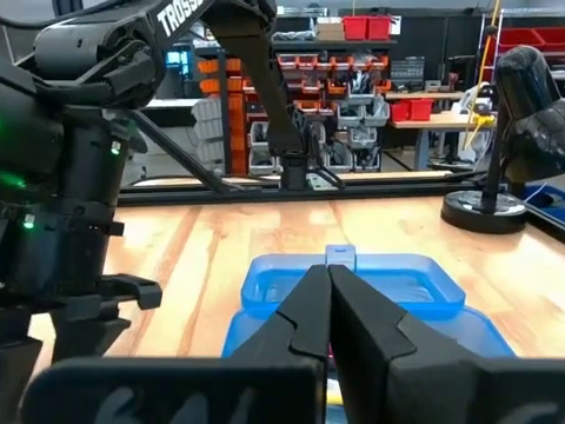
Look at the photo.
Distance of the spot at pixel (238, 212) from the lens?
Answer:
66.0 centimetres
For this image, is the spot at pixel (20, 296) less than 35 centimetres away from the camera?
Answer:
Yes
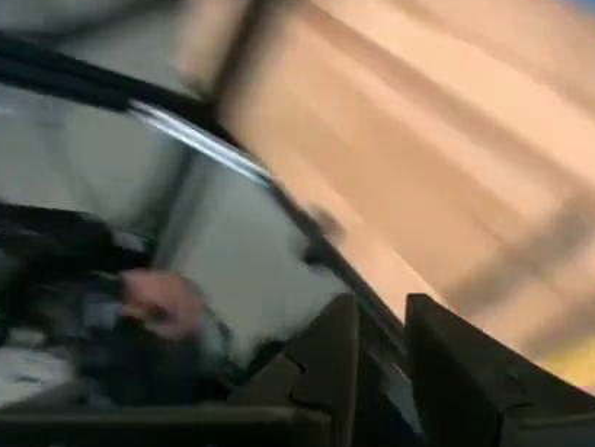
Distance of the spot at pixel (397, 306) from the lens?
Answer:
40.3 centimetres
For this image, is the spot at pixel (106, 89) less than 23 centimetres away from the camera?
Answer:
No
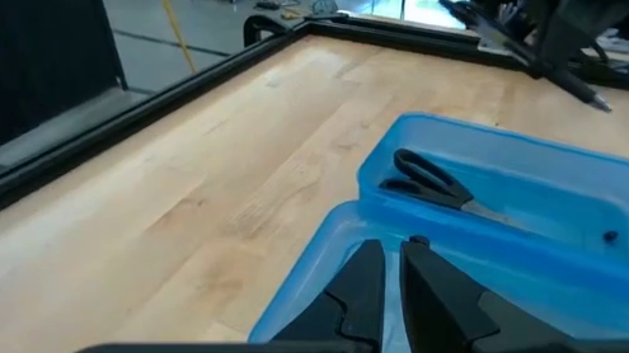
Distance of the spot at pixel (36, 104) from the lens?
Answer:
213.5 centimetres
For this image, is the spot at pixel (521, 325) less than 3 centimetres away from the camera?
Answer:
No
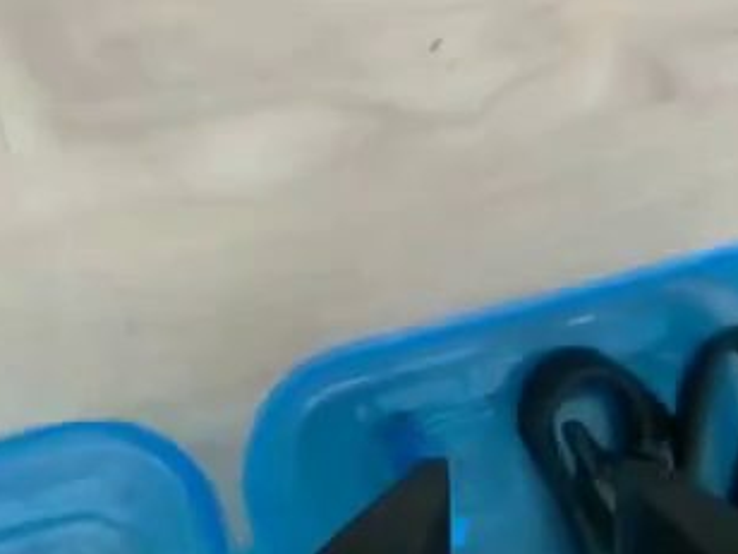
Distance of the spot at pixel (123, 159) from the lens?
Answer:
17.9 centimetres
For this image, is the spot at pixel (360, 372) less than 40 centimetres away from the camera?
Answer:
Yes
